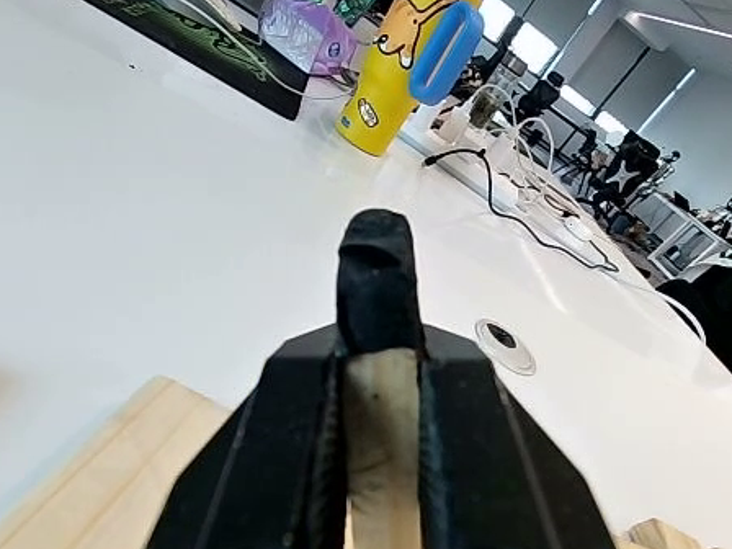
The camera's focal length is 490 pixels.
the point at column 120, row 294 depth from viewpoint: 218 mm
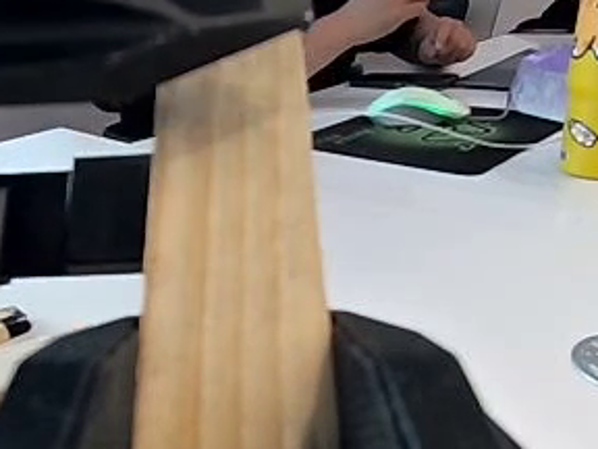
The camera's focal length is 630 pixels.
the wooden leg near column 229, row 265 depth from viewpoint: 92 mm
